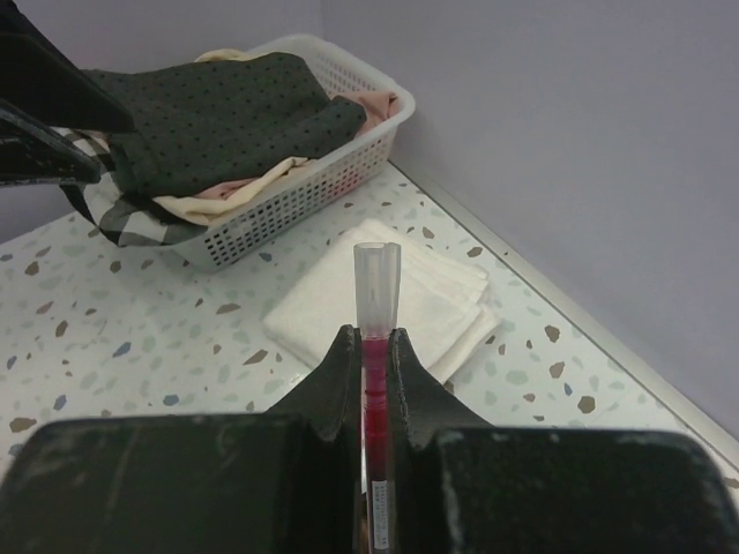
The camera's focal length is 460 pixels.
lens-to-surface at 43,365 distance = 0.477 m
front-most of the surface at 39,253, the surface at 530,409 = the surface at 530,409
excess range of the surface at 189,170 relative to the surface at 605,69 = 0.084 m
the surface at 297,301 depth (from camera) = 0.468 m
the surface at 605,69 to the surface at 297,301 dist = 0.337 m
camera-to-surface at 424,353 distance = 0.417 m
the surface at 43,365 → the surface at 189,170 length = 0.270 m
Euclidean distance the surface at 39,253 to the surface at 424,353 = 0.507 m
